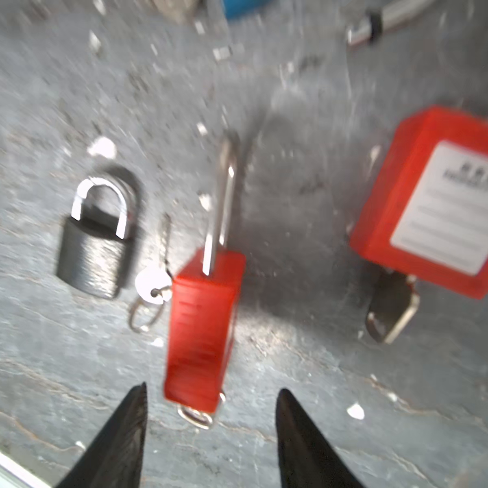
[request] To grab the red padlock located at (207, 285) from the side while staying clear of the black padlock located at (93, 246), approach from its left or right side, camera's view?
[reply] Right
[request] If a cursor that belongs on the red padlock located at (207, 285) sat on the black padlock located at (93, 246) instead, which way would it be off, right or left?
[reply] Left
